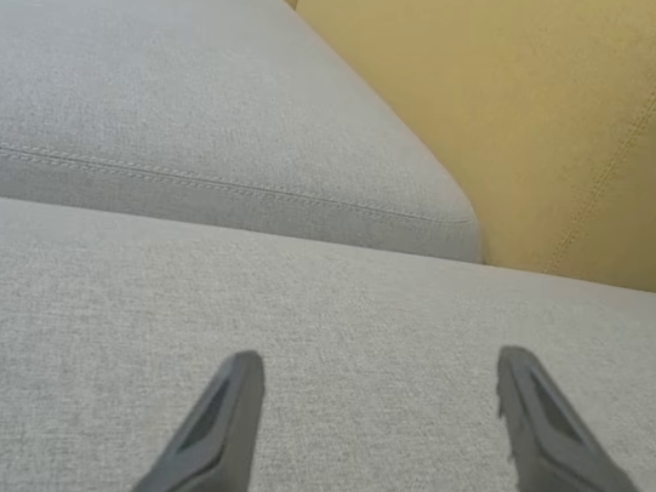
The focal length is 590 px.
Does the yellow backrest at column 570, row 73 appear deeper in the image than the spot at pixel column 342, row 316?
Yes.
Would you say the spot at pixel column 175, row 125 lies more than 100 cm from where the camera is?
No.
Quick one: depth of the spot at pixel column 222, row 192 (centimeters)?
49.9 cm.
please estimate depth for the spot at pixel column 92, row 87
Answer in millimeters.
512 mm.
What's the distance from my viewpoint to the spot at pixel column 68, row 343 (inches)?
8.7 in.
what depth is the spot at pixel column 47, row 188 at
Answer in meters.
0.449 m.
